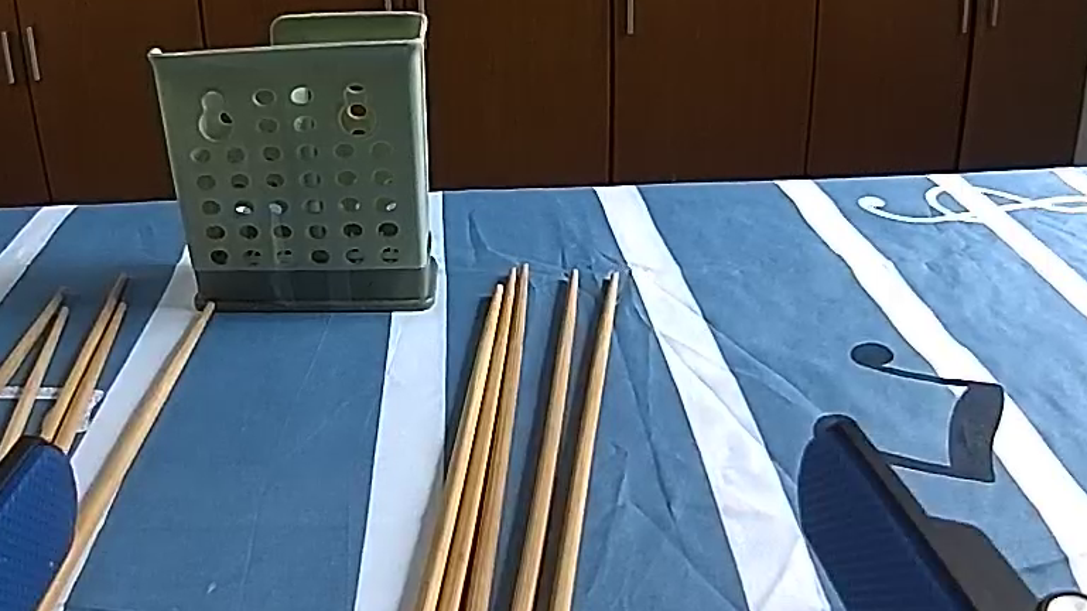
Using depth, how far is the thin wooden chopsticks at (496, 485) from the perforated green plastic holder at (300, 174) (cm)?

17.8cm

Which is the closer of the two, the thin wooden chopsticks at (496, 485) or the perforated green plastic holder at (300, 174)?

the thin wooden chopsticks

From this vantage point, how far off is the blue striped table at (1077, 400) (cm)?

31.5cm

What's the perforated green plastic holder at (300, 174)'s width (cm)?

12.7cm

